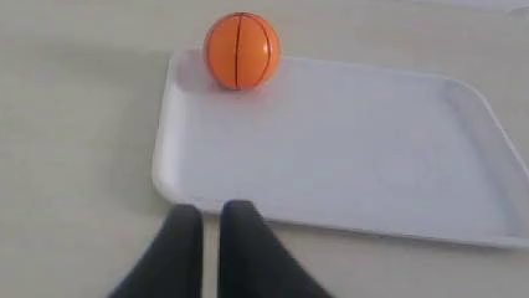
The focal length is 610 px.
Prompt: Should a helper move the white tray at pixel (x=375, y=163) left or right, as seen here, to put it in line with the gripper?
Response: Left.

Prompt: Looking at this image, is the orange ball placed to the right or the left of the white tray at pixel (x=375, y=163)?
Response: Left.

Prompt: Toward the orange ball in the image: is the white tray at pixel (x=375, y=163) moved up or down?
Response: Up.

